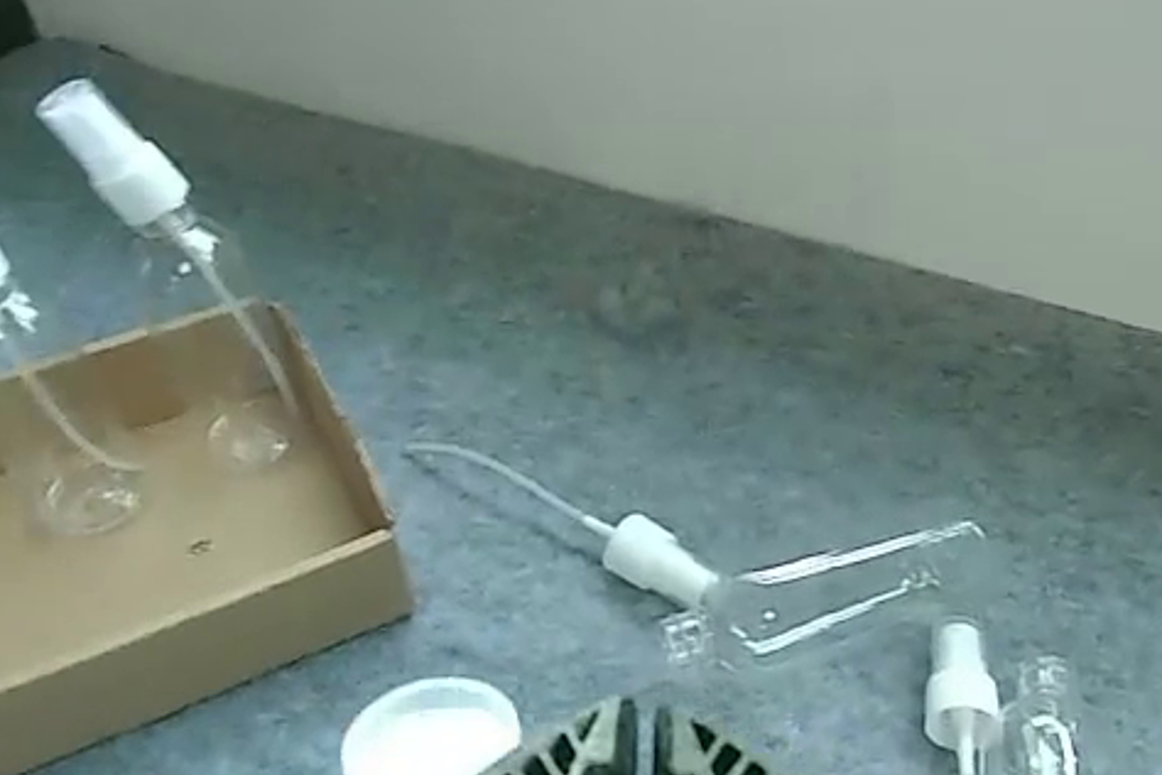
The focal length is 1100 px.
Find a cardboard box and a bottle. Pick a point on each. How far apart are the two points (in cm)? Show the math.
Cardboard box: at (11, 690), depth ≈ 31.3 cm
Bottle: at (234, 376), depth ≈ 42.0 cm
Offset in the image plane ≈ 10.4 cm
Depth offset = 42.0 − 31.3 = 10.7 cm
Total distance = √(offset in the image plane² + depth offset²) = √(10.4² + 10.7²) = 14.9 cm
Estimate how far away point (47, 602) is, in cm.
38.4
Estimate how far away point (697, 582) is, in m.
0.378
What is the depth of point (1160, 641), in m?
0.379
